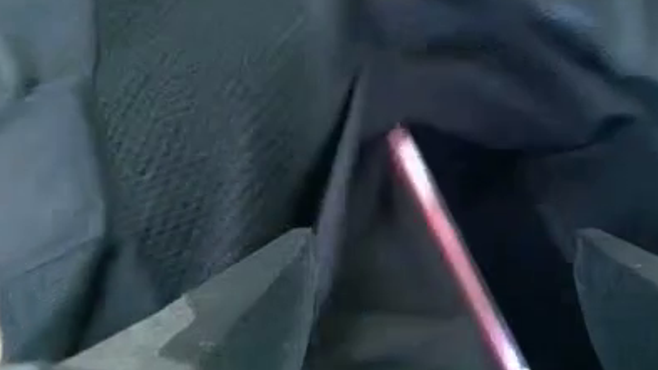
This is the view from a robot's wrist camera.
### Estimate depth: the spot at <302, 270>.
9.2cm

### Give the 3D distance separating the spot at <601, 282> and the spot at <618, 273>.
0.6cm

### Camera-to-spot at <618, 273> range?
8.3cm

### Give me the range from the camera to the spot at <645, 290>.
7.6cm

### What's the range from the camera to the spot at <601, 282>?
8.9cm

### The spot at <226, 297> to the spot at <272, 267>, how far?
1.1cm

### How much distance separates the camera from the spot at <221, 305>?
7.4cm

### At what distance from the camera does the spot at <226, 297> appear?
7.6cm

